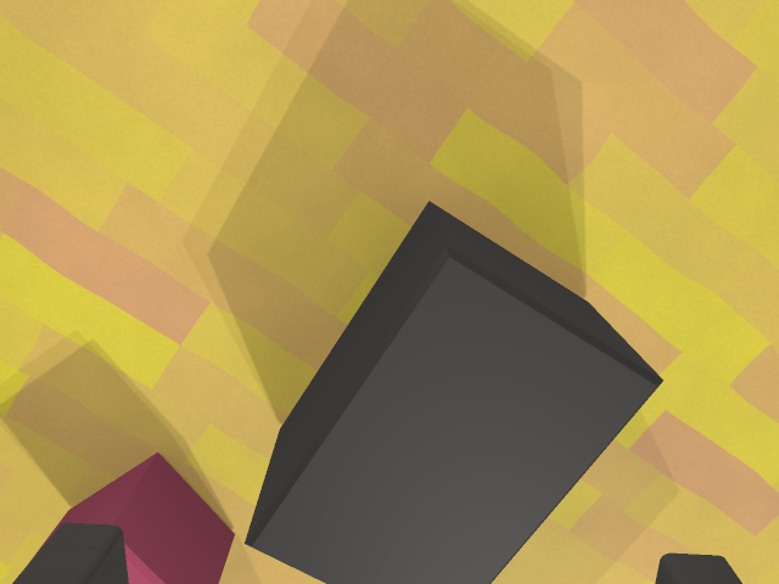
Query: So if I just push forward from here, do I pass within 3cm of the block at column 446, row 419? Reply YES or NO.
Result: YES
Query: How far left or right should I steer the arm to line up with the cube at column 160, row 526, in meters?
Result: Roughly 0.061m to the left.
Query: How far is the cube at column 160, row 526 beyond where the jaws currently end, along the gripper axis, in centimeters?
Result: Looks like 6.0cm.
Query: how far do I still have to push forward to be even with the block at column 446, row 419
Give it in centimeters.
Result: Approx. 3.4cm.
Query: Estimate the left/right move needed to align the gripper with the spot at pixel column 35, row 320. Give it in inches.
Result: Estimate: 3.8in to the left.
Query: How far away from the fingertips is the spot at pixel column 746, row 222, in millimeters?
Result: About 128mm straight-line.
